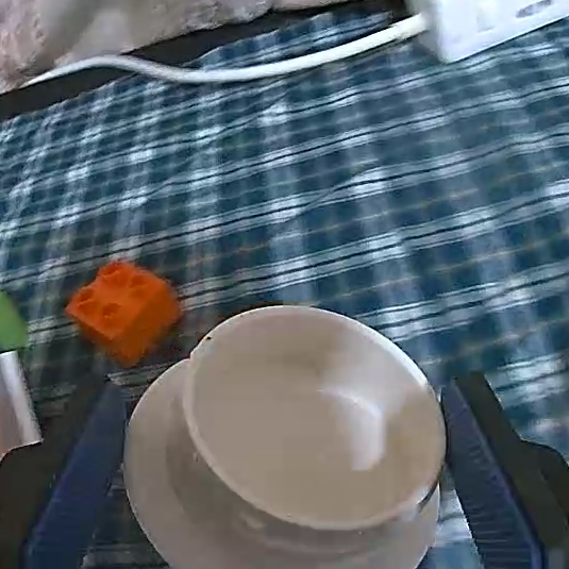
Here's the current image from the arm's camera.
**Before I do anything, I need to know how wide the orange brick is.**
0.035 m

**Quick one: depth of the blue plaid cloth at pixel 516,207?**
0.251 m

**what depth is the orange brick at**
0.240 m

